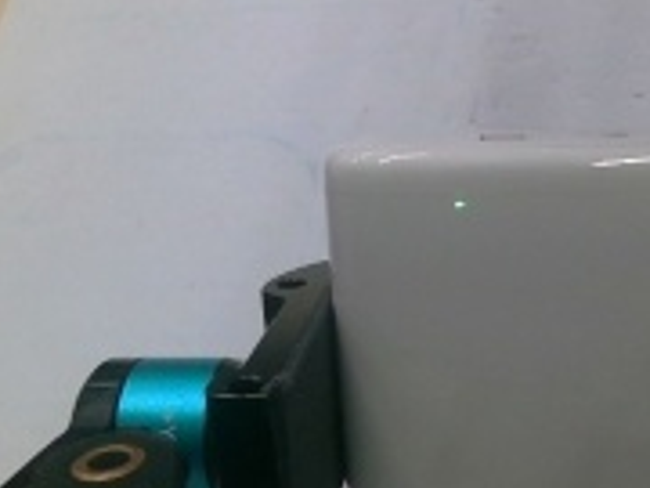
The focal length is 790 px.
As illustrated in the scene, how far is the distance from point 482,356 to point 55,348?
0.294 m

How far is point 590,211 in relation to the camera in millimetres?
83

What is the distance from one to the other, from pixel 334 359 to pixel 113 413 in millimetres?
25

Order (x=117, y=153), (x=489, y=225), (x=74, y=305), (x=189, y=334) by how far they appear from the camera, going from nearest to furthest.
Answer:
(x=489, y=225)
(x=189, y=334)
(x=74, y=305)
(x=117, y=153)

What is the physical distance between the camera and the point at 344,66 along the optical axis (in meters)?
0.364

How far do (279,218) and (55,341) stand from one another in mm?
108

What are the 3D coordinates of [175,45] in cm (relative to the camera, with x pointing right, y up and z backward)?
(-6.9, 9.4, -40.5)

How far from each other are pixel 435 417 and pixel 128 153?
1.036 feet

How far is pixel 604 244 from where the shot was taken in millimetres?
84

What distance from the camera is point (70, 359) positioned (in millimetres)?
347

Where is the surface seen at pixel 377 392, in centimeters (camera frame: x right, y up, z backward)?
(0.6, -1.8, -9.3)

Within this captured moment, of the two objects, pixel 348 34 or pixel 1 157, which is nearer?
pixel 348 34

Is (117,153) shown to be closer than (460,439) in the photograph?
No

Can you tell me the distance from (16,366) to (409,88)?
8.05 inches

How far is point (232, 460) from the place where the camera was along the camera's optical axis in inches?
3.13

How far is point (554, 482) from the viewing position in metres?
0.090

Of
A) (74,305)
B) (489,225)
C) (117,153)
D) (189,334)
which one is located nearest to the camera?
(489,225)

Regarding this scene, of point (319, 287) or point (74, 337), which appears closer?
point (319, 287)

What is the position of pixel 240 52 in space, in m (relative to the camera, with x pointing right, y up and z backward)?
(-0.037, 0.089, -0.389)

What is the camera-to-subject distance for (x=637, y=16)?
322 millimetres

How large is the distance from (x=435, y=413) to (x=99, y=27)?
380 millimetres

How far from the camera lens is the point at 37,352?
13.95 inches

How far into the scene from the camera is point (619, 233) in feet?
0.273
